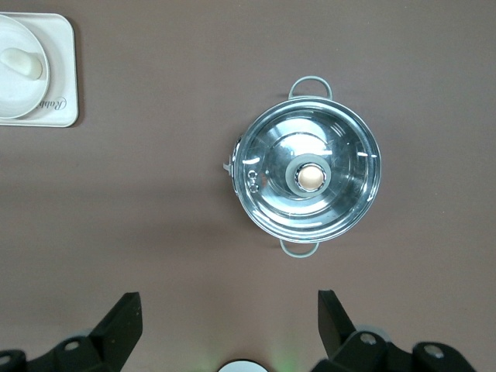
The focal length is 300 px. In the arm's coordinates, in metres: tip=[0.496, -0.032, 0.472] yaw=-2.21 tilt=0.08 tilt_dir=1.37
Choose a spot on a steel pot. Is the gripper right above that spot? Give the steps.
Steel pot: at (304, 167)
Going straight down, the gripper lands at: (257, 189)
Gap right in the image ≈ 0.072 m
Gap up in the image ≈ 0.045 m
Image right, in the arm's axes = (cos(yaw), sin(yaw)) = (cos(-2.21), sin(-2.21)) = (-0.597, -0.803)
Image up, in the arm's axes = (-sin(yaw), cos(yaw)) = (0.803, -0.597)
Move = gap right × image right + gap up × image up = 0.072 × (-0.597, -0.803) + 0.045 × (0.803, -0.597) = (-0.007, -0.085) m
Goal = tip + move = (0.496, -0.032) + (-0.007, -0.085) = (0.489, -0.117) m
Distance to move = √((-0.007)² + (-0.085)²) = 0.085 m
Lined up (within 0.02 m)? 0.085 ≥ 0.02, so no
